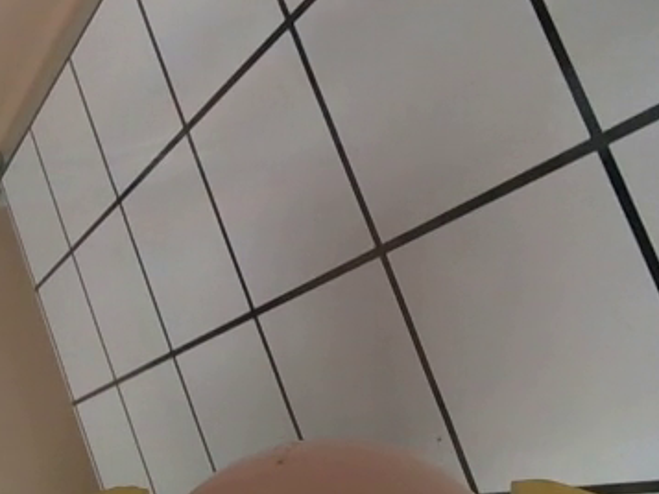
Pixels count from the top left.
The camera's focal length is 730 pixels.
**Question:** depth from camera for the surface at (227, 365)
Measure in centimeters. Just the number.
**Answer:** 38.9

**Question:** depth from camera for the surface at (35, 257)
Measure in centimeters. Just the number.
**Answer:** 58.6

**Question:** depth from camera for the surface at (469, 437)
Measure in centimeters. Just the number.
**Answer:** 26.9

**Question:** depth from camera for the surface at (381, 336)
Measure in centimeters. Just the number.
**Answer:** 29.4

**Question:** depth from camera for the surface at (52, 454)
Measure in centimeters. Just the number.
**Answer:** 62.7

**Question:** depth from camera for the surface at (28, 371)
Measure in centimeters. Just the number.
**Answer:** 63.8

